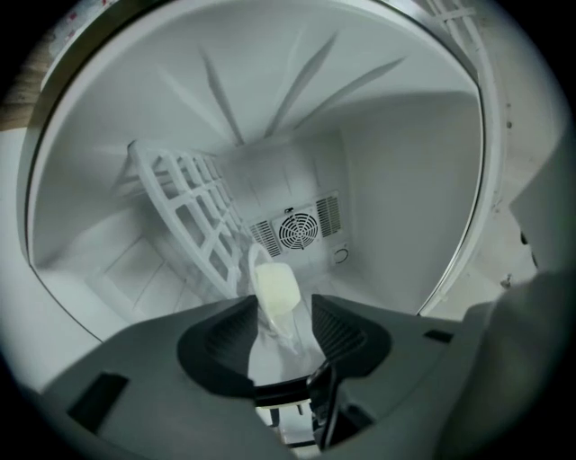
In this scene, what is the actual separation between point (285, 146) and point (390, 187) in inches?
6.76

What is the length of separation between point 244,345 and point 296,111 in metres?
0.184

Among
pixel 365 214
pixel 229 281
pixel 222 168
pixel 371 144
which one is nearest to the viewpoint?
pixel 229 281

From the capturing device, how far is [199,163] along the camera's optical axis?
11.5 centimetres

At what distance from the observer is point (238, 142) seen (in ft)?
0.451

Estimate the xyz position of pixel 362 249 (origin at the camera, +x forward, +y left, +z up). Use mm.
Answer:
(298, -177, -48)

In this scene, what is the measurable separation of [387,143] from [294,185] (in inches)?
6.14

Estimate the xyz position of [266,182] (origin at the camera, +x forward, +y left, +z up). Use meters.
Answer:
(0.220, 0.035, 0.078)

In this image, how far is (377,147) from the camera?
0.502 feet

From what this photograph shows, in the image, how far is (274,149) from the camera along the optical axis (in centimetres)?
19.8

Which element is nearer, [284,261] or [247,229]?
[247,229]

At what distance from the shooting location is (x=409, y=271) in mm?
176

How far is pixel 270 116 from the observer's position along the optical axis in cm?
8.9

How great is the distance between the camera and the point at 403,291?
19.6cm

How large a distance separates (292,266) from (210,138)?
0.948ft

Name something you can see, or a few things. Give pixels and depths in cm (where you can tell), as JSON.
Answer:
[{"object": "pale cream round plate", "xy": [274, 288]}, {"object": "white-walled fridge", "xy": [405, 181], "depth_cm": 13.7}, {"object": "white grid shelf", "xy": [190, 216]}]

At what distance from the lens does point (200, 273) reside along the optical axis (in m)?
0.261

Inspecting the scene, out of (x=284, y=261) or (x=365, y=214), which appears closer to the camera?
(x=365, y=214)
